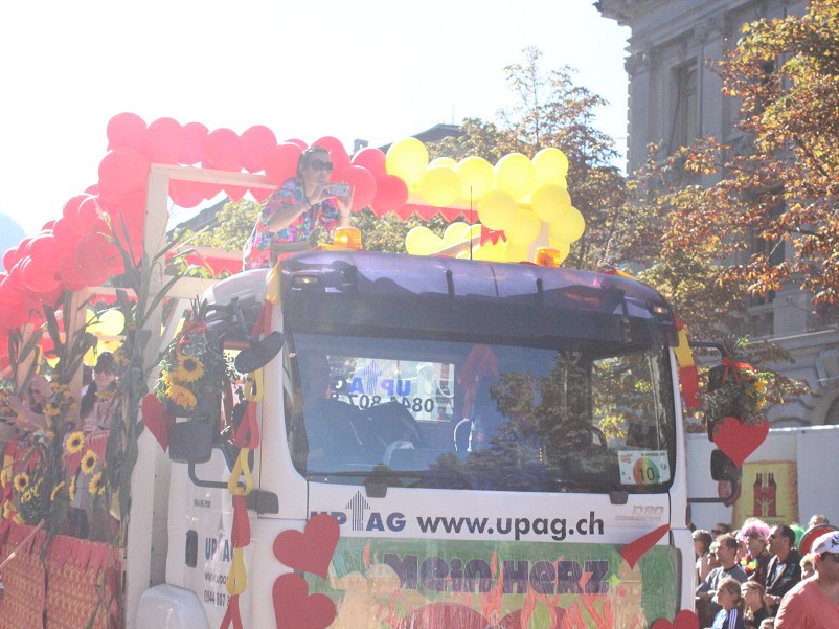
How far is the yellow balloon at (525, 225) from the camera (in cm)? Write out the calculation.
Endpoints: (530, 209), (512, 243)
Actual size: about 23.9 cm
Size in pixels = sqrt((530 - 512)^2 + (243 - 209)^2) = 38 px
Focal length: about 1270 px
Depth = focal length * actual size / size in pixels = 1270 * 23.9 / 38 = 798.8 cm
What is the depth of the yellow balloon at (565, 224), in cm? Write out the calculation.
Endpoints: (568, 206), (568, 243)
Actual size: about 23.5 cm
Size in pixels = 243 - 206 = 37 px
Depth = focal length * actual size / size in pixels = 1270 * 23.5 / 37 = 806.6 cm
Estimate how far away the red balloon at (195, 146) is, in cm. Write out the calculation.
Endpoints: (196, 122), (189, 165)
Actual size: about 25.5 cm
Size in pixels = sqrt((196 - 189)^2 + (165 - 122)^2) = 44 px
Depth = focal length * actual size / size in pixels = 1270 * 25.5 / 44 = 736.0 cm
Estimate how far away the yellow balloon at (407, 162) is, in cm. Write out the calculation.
Endpoints: (409, 137), (409, 188)
Actual size: about 34.4 cm
Size in pixels = 188 - 137 = 51 px
Depth = focal length * actual size / size in pixels = 1270 * 34.4 / 51 = 856.6 cm
